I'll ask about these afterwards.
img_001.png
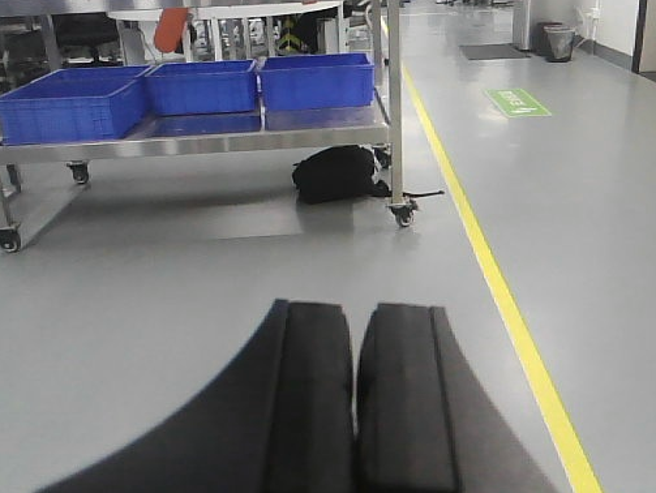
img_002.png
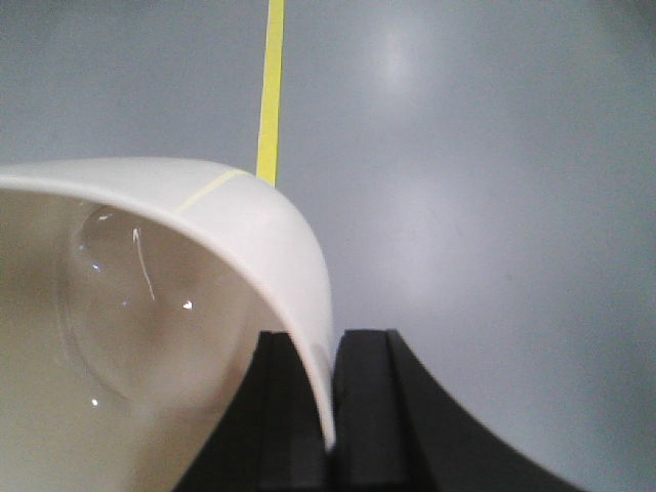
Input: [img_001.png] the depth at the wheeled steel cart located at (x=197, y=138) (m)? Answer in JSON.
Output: {"value_m": 2.2}
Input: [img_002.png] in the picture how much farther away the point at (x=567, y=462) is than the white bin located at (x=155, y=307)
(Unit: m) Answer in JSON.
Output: {"value_m": 0.8}
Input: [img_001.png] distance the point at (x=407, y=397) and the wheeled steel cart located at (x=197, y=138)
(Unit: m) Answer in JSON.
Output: {"value_m": 2.2}
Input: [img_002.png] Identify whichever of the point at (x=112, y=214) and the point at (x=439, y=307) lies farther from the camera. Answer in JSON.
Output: {"value": "point at (x=439, y=307)"}
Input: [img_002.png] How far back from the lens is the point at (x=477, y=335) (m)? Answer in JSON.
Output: {"value_m": 1.1}
